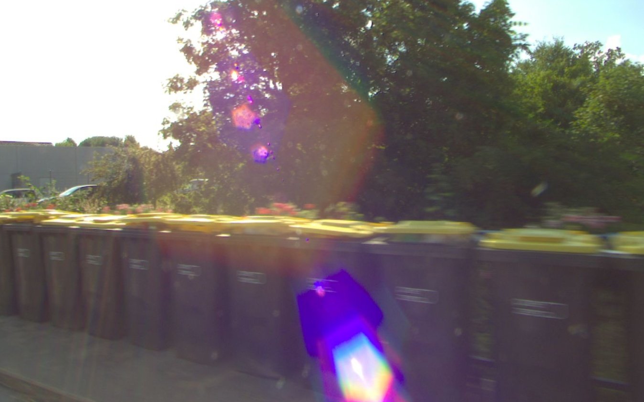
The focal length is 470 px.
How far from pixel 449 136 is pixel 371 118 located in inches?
92.4

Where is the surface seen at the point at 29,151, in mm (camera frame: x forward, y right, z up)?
(34495, -22671, 3675)

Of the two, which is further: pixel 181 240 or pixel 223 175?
pixel 223 175

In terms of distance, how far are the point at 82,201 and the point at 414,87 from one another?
10210 mm

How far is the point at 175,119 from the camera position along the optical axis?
1391cm

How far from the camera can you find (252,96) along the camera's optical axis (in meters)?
13.8

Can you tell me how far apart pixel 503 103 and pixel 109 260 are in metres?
12.3

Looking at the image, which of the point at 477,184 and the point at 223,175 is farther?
the point at 223,175

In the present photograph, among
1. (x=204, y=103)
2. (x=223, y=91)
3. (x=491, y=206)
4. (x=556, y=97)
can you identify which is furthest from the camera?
(x=556, y=97)

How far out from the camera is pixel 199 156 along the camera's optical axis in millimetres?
12258

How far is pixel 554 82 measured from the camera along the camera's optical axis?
124 feet

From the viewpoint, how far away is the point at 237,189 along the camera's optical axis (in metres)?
13.0

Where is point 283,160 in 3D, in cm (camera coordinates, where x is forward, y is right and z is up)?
(1231, -102, 104)

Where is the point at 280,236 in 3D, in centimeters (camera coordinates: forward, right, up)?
(334, -30, -24)

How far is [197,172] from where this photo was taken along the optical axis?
49.0 ft

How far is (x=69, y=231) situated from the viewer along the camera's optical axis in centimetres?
430

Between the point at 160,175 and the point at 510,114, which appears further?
the point at 160,175

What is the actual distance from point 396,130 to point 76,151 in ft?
104

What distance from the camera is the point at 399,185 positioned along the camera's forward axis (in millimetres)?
14017

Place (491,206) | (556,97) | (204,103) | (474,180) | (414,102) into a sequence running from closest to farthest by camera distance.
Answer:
(491,206)
(474,180)
(204,103)
(414,102)
(556,97)

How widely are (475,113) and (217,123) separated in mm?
7882

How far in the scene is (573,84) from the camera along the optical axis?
3724 cm

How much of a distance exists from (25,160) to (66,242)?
36.4m
